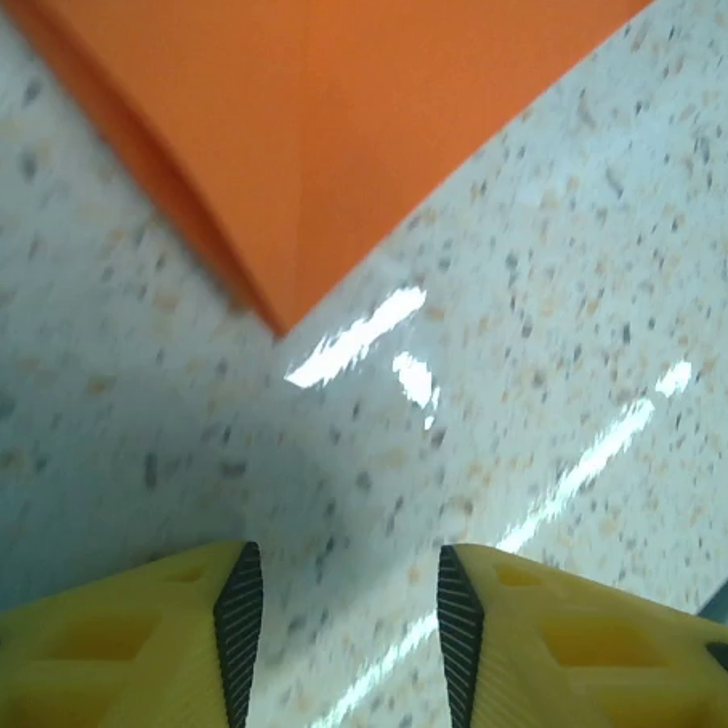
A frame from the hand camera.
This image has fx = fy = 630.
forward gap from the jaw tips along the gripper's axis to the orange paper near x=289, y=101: 2.2 centimetres
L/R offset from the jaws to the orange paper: Left: 0.9 centimetres
